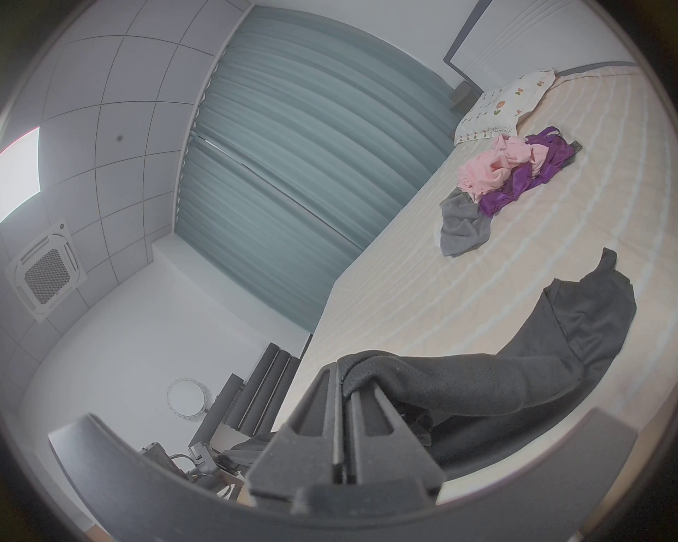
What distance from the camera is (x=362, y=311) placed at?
765mm

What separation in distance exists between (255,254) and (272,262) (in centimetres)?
24.7

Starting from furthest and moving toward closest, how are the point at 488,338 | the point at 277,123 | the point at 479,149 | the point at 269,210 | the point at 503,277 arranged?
1. the point at 269,210
2. the point at 277,123
3. the point at 479,149
4. the point at 503,277
5. the point at 488,338

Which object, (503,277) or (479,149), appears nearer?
(503,277)

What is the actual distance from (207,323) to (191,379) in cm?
80.5

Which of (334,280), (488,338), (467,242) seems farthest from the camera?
(334,280)

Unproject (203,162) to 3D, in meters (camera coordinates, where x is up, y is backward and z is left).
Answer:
(1.303, -1.676, 1.616)

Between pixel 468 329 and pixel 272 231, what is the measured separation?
80.28 inches

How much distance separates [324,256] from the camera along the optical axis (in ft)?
6.579

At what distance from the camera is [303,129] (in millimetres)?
1364

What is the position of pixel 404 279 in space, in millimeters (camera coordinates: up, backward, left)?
(-28, -626, -233)

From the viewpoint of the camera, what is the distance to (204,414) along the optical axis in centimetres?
150.3

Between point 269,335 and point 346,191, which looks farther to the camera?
point 269,335

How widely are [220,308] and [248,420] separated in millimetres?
1477

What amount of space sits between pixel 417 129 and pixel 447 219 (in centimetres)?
131.8

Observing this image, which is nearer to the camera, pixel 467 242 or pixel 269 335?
pixel 467 242

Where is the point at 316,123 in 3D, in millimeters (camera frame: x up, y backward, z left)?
(1286, -1321, 194)

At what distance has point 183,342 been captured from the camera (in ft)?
6.129

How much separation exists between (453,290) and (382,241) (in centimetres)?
86.7

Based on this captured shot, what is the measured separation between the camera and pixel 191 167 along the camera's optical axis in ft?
5.680

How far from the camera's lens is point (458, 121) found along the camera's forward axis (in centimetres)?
107.2

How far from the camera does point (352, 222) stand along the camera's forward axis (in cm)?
173.7

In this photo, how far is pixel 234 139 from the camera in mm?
1494
